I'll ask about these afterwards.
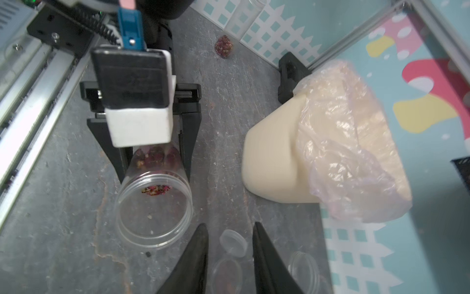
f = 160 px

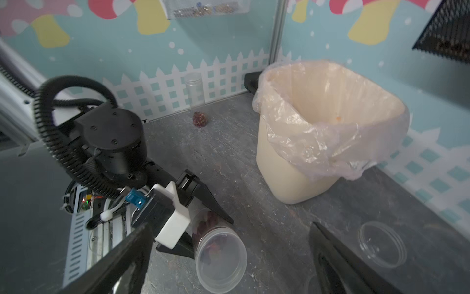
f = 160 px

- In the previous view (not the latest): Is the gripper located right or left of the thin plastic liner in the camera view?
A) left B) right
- A
